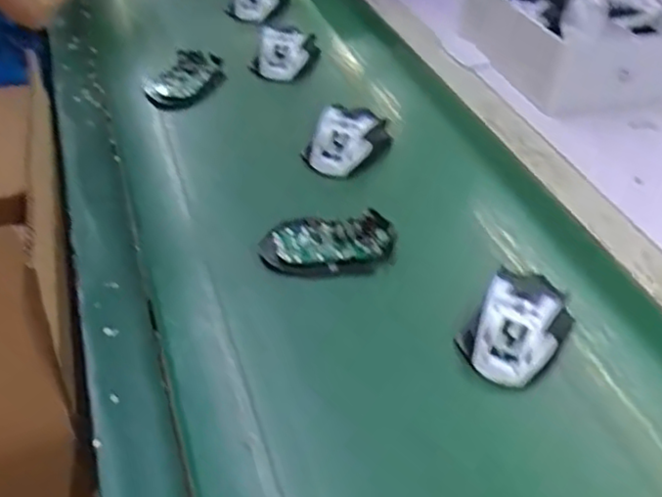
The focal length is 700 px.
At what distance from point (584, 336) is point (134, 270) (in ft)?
1.208

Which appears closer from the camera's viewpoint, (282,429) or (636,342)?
(282,429)

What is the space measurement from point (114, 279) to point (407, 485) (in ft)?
0.926

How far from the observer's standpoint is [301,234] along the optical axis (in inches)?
24.38

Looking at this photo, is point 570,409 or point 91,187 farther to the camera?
point 91,187

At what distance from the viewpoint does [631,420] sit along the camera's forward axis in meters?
0.502

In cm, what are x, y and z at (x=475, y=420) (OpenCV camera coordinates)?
(10.2, 12.1, 49.7)

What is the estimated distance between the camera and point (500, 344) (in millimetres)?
522

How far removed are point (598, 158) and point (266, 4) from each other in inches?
20.16

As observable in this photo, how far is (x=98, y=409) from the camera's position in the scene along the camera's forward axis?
47.4 cm

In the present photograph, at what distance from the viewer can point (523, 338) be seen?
52.0 cm

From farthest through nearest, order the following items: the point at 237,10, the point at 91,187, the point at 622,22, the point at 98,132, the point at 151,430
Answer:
the point at 237,10
the point at 622,22
the point at 98,132
the point at 91,187
the point at 151,430

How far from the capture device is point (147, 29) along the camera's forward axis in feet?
3.049

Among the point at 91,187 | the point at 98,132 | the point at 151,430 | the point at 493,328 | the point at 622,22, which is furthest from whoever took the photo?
the point at 622,22

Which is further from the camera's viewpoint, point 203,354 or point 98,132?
point 98,132

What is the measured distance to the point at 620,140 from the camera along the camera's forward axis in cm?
79.1

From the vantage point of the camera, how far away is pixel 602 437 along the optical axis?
0.494 metres

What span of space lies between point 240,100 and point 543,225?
0.375 metres

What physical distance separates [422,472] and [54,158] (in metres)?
0.459

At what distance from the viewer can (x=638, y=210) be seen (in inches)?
27.41

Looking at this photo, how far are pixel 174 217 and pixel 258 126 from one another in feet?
0.603

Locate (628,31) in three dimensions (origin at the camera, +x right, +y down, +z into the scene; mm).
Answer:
(355, -259, 843)

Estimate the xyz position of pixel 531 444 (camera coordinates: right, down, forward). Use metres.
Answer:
(0.139, 0.136, 0.489)
